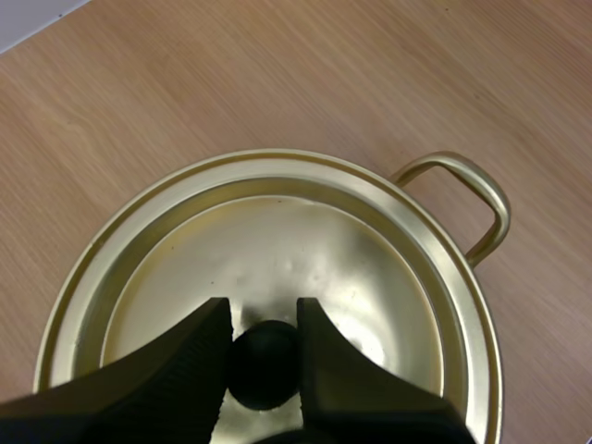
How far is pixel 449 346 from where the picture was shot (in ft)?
0.522

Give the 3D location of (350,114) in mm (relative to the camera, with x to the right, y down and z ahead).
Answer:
(34, -77, 260)

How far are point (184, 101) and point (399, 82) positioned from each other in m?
0.158

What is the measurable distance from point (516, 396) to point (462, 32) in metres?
0.265

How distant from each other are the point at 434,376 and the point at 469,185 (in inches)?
3.36

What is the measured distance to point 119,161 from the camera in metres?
0.243

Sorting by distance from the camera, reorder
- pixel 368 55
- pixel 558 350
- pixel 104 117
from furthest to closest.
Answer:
pixel 368 55
pixel 104 117
pixel 558 350

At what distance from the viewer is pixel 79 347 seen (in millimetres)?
142

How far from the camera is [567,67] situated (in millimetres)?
278

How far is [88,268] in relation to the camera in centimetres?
14.7

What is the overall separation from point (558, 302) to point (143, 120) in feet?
1.004

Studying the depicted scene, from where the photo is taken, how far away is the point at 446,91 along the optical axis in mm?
268

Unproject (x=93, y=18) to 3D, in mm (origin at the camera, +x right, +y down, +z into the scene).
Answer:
(-158, -153, 270)

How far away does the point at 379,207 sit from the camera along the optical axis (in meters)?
0.168

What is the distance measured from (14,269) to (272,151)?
185 mm

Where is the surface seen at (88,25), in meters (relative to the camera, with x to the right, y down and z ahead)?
(-0.161, -0.148, 0.268)

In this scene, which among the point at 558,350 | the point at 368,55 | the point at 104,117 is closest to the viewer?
the point at 558,350

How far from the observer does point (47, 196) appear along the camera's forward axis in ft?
0.771

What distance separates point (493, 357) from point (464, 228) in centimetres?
10.8

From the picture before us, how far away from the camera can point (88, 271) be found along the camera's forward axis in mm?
147

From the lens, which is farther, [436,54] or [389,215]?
[436,54]

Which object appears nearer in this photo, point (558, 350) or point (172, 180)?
point (172, 180)

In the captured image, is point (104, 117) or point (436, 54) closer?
point (104, 117)
